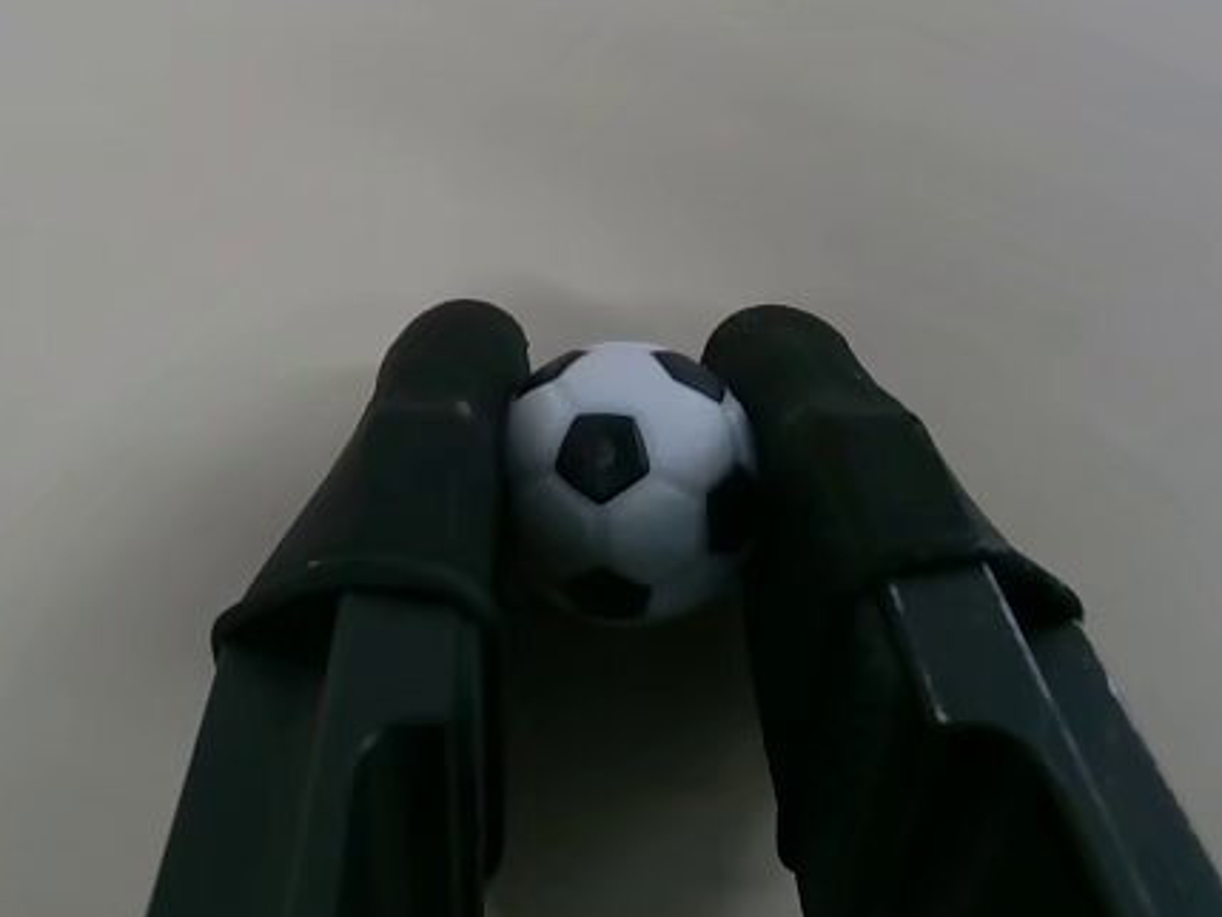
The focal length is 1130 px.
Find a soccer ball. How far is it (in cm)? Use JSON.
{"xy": [619, 474], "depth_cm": 7.6}
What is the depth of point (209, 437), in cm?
10.1
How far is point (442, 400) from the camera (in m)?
0.075
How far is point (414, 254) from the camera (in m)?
0.115
